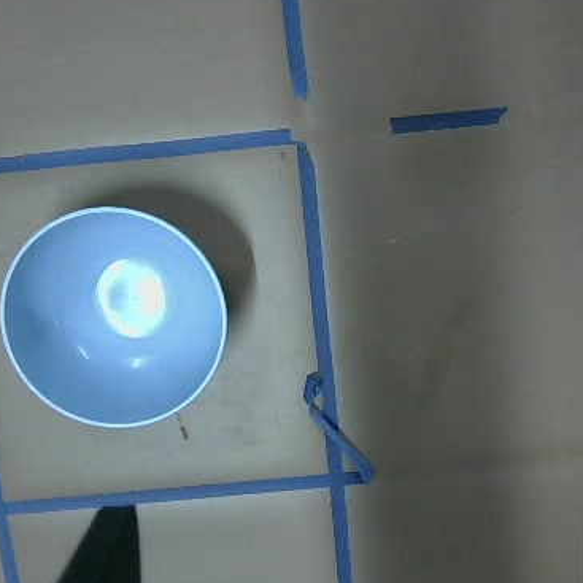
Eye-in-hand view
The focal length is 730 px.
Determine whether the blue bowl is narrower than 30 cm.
Yes

